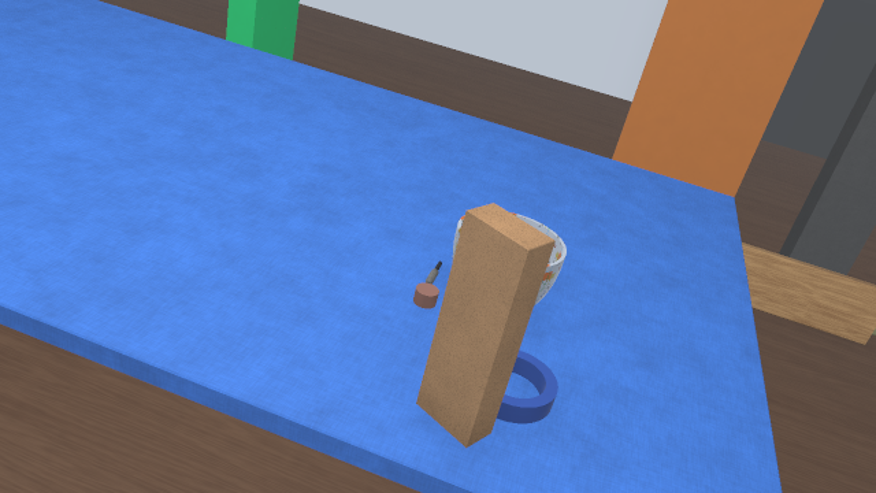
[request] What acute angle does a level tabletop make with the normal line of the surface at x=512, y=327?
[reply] 0 degrees
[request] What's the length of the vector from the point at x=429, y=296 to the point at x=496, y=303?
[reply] 28.1 cm
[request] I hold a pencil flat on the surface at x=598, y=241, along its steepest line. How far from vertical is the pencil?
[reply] 90 degrees
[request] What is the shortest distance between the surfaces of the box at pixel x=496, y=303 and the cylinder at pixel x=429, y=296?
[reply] 16.1 cm
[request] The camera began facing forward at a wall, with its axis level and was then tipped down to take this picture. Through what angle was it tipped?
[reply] 29 degrees
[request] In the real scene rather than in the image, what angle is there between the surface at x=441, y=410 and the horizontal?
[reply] 90 degrees
